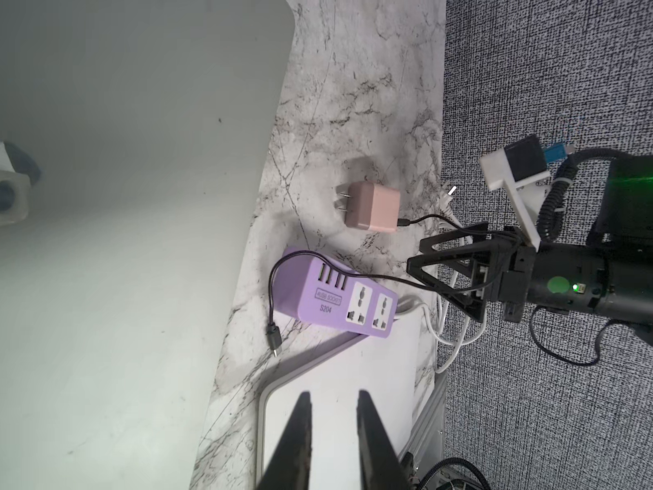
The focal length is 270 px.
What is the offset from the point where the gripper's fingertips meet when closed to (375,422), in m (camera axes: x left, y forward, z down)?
(-0.013, -0.018, -0.005)

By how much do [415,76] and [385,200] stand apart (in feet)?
0.61

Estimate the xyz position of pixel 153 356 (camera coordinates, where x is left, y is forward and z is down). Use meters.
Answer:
(0.084, 0.133, 0.051)

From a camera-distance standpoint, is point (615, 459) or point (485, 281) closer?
point (485, 281)

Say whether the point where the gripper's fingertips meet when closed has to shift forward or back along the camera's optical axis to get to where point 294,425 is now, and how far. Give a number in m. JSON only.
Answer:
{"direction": "back", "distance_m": 0.019}

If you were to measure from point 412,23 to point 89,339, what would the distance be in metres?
0.40

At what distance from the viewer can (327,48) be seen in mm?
216

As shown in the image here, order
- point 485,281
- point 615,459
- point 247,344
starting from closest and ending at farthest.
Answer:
point 247,344 → point 485,281 → point 615,459

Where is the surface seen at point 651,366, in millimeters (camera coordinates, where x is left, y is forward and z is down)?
(-497, 408, 174)

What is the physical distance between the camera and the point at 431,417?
554mm

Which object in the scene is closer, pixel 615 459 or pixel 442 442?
pixel 615 459

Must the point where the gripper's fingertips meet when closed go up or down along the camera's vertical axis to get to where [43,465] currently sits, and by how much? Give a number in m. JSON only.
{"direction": "down", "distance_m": 0.029}

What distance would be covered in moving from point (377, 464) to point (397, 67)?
34.0 centimetres

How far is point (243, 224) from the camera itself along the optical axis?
0.539 feet

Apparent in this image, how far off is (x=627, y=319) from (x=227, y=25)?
34.2cm

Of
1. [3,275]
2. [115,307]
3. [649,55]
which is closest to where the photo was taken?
[3,275]

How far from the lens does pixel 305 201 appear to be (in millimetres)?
219

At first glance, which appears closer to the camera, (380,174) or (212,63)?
(212,63)

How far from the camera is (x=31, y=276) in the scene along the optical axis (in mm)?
99

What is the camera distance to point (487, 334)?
21.58 inches

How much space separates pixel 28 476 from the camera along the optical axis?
103 mm

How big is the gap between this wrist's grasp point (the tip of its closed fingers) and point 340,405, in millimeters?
201

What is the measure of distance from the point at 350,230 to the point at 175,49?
18.8 cm

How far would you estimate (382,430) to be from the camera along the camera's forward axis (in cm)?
7.4

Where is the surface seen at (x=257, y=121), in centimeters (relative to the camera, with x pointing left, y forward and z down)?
(4.1, 16.5, -6.9)

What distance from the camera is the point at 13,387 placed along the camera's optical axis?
0.10 m

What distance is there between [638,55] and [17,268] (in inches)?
24.27
